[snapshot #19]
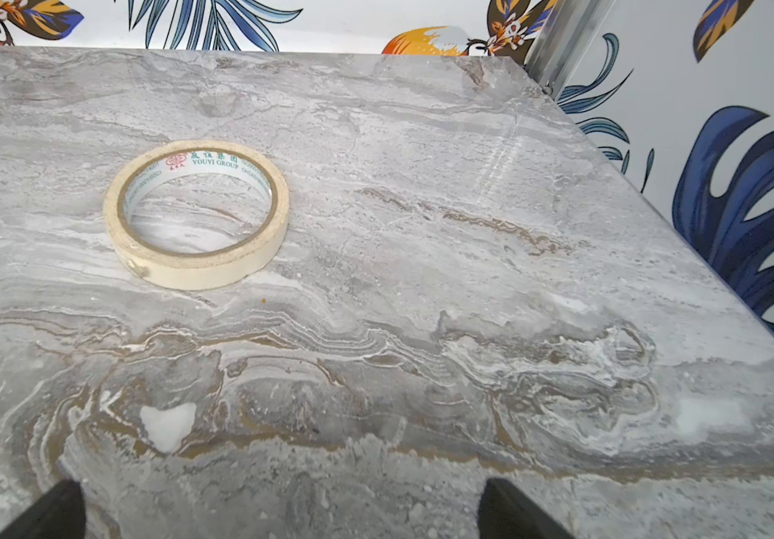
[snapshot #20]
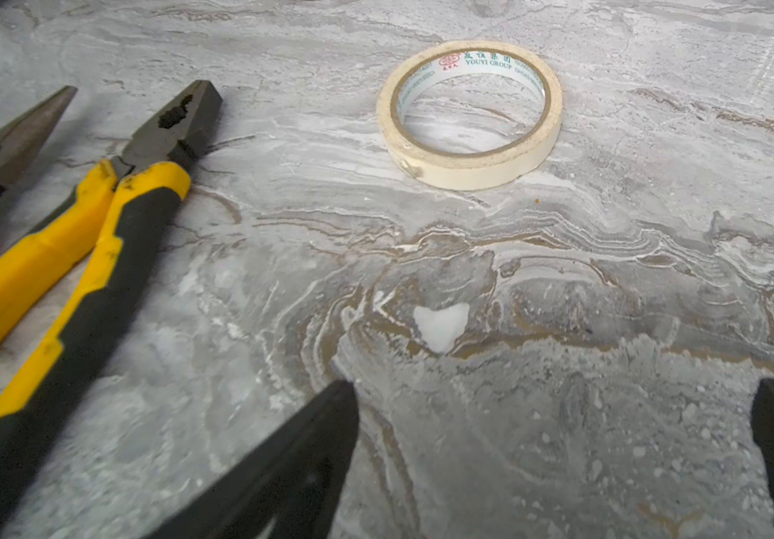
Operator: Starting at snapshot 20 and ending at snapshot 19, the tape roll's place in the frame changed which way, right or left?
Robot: Left
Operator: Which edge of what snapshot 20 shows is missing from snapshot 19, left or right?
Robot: Left
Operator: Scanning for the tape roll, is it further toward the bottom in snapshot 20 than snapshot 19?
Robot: No
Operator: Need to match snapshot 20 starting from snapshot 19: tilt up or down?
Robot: Down
